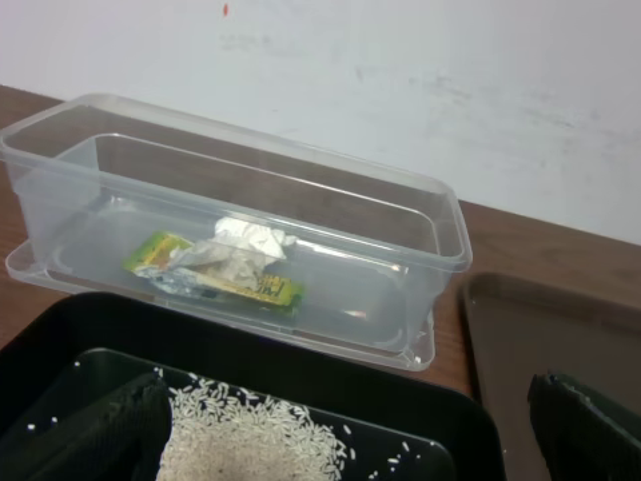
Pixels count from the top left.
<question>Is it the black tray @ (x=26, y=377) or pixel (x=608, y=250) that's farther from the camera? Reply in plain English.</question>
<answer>Between the black tray @ (x=26, y=377) and pixel (x=608, y=250), the greater distance from the camera belongs to pixel (x=608, y=250).</answer>
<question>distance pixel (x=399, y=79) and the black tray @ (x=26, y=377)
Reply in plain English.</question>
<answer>As the crow flies, pixel (x=399, y=79) to the black tray @ (x=26, y=377) is 0.485 m.</answer>
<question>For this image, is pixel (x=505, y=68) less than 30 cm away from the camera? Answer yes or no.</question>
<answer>No.</answer>
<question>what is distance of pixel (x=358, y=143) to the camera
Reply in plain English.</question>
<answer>The range from the camera to pixel (x=358, y=143) is 0.594 m.</answer>
